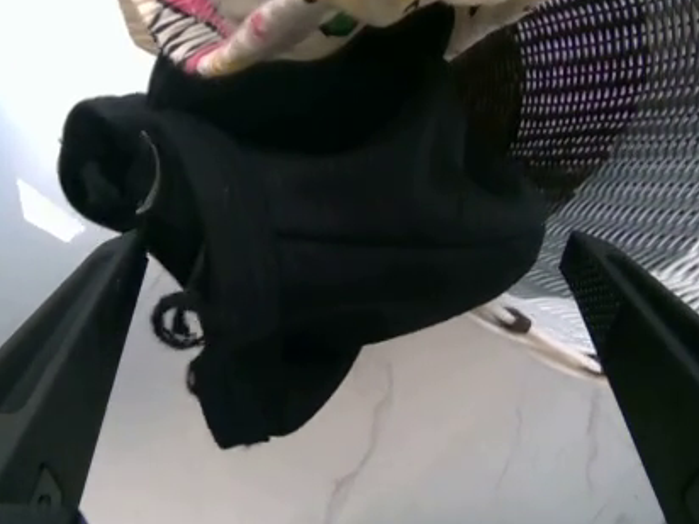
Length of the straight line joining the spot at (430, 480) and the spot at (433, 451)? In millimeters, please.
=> About 44 mm, straight-line.
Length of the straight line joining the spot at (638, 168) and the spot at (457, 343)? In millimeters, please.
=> About 346 mm, straight-line.
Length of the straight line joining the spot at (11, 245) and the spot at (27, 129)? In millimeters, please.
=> About 115 mm, straight-line.
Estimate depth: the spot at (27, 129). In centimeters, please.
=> 51.0 cm, roughly.
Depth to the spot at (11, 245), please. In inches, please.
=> 20.5 in, roughly.
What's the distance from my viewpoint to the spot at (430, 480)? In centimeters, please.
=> Estimated at 80.6 cm.
